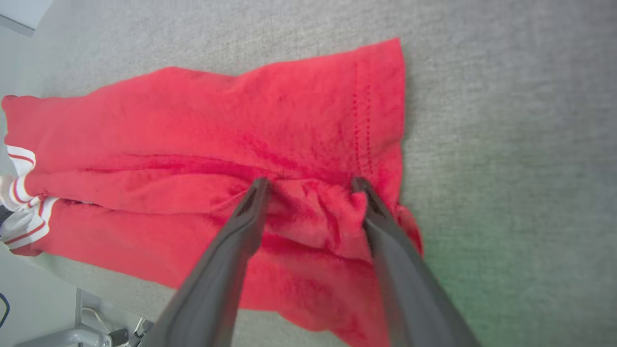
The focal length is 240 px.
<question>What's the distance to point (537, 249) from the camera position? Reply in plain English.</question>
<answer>That's 7.6 cm.</answer>
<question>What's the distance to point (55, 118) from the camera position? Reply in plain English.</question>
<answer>That's 19.5 cm.</answer>
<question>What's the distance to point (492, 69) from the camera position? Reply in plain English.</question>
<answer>That's 8.3 cm.</answer>
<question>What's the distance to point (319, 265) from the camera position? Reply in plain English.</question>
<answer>That's 10.5 cm.</answer>
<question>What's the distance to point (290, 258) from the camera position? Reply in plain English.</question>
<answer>That's 11.1 cm.</answer>
